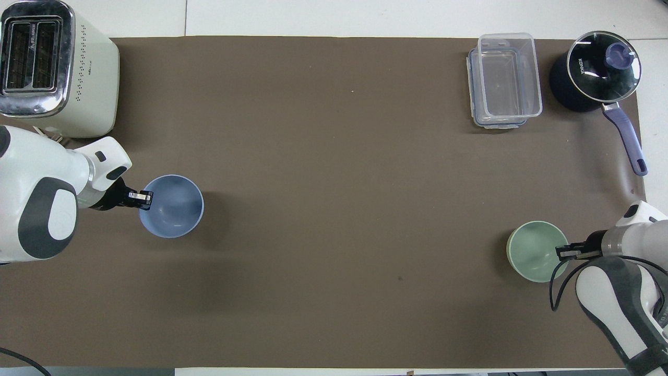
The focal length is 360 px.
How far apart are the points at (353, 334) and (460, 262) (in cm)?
29.9
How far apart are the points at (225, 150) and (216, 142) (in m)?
0.03
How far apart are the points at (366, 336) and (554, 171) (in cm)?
59.3
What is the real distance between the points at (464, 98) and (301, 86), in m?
0.40
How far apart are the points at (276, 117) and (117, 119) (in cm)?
38.5
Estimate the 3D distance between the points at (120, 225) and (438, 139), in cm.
79.0
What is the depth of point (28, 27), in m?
0.73
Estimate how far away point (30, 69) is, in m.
0.71
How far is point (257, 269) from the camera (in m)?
0.84
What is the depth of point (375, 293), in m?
0.83
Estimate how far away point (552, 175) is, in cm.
85.7
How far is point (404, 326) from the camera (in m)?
0.82
